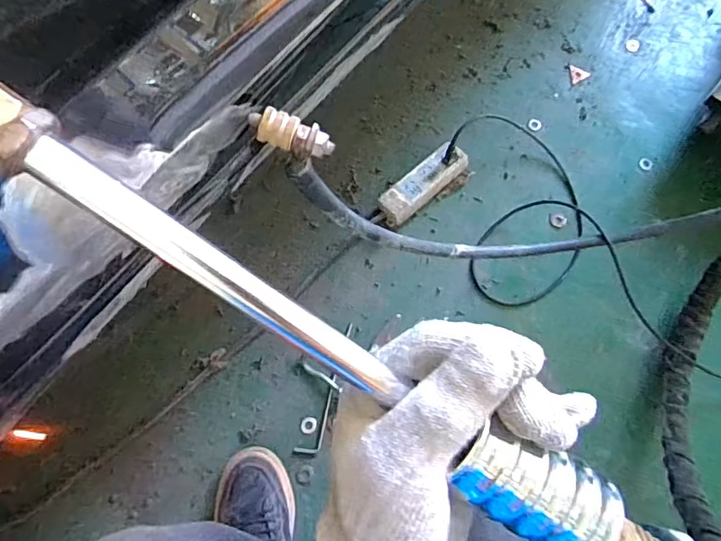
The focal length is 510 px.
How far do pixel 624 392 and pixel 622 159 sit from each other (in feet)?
1.396

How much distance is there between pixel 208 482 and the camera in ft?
2.620

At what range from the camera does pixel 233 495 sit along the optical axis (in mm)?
747

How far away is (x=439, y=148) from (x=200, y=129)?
0.638 m

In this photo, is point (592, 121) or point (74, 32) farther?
point (592, 121)

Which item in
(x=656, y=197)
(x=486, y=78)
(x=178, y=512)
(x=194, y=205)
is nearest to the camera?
(x=194, y=205)

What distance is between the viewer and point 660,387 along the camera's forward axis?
774 millimetres

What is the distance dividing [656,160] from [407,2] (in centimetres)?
69.7

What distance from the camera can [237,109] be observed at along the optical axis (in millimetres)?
332

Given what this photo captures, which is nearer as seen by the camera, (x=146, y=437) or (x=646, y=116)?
(x=146, y=437)

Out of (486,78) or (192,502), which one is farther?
(486,78)

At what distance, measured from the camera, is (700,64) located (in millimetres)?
960

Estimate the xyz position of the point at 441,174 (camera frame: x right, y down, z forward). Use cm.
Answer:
(14.3, -16.8, 88.3)

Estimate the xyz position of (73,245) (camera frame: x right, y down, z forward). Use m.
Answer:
(-0.156, -0.014, 0.299)

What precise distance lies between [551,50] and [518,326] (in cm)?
56.0

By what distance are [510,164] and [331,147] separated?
667mm

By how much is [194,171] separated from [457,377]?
8.98 inches

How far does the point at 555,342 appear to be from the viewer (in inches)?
33.40

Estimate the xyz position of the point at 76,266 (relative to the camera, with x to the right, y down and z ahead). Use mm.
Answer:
(-162, -3, 314)

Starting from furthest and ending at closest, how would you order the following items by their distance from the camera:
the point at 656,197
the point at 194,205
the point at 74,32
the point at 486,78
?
the point at 486,78 → the point at 656,197 → the point at 194,205 → the point at 74,32

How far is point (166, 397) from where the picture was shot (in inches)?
32.95

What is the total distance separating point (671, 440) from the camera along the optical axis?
2.314 feet

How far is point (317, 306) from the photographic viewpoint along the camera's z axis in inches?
34.06
